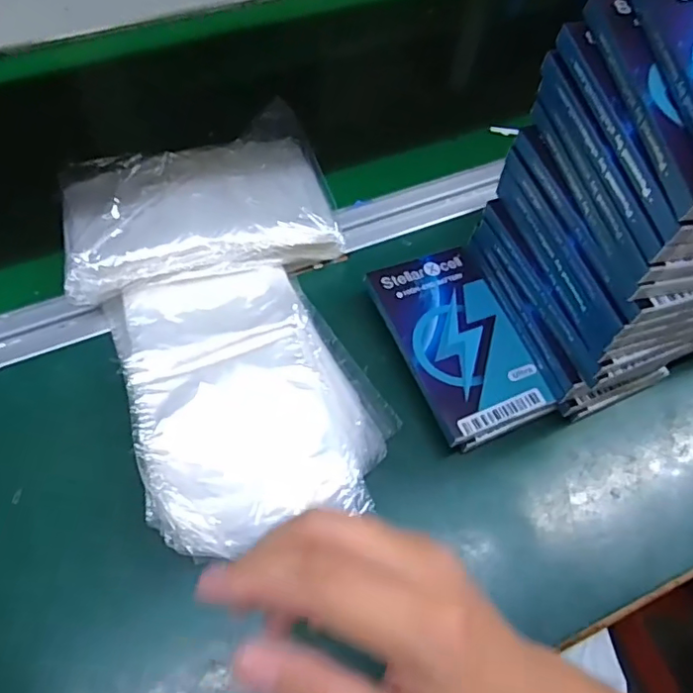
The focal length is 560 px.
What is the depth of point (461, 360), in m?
0.368
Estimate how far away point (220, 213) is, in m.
0.392
